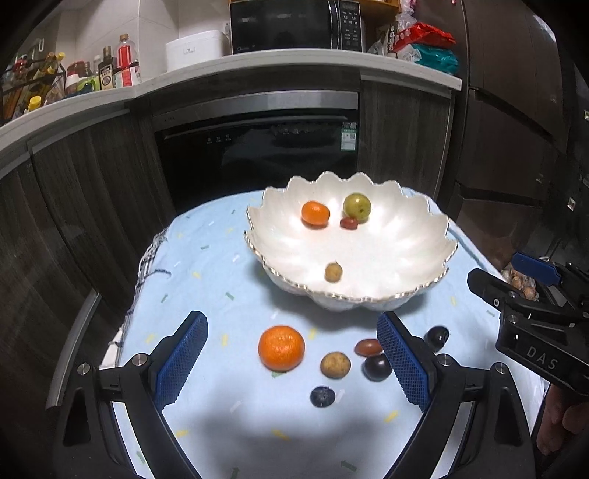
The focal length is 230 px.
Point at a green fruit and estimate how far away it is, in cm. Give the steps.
Position in the image: (356, 205)
Edge pixels: (344, 200), (370, 212)
Apparent size = √((370 - 344)² + (212 - 200)²) = 29 px
Actual size ≈ 4.7 cm
Distance = focal length · actual size / apparent size = 230 · 4.7 / 29 = 37.3 cm
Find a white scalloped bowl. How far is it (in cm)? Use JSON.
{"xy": [397, 253], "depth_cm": 31.0}
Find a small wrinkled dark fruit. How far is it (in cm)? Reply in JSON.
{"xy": [322, 396], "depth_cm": 16.6}
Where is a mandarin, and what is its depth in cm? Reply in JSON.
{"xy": [281, 346], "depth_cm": 18.9}
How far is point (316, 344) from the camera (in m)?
0.220
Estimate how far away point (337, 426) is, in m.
0.151
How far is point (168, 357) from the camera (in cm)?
6.8
